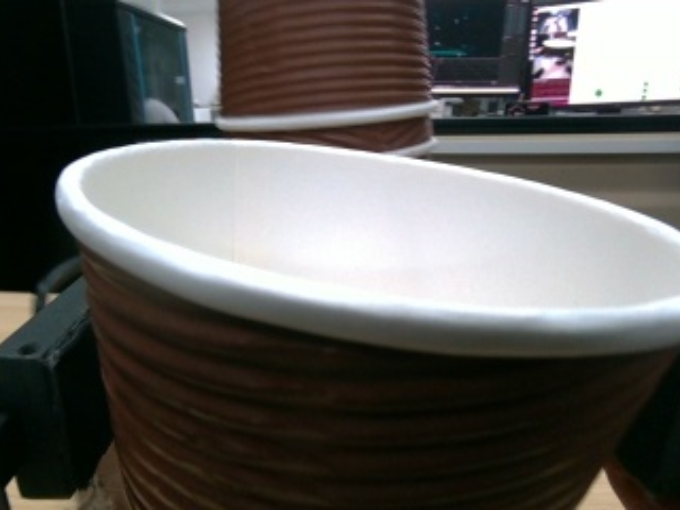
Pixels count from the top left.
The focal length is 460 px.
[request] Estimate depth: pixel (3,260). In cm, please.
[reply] 125 centimeters
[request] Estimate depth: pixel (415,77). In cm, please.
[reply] 17 centimeters
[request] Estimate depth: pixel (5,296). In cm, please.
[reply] 50 centimeters
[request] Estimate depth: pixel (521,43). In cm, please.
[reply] 169 centimeters
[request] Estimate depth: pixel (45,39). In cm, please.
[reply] 110 centimeters
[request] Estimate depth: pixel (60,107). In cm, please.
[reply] 115 centimeters
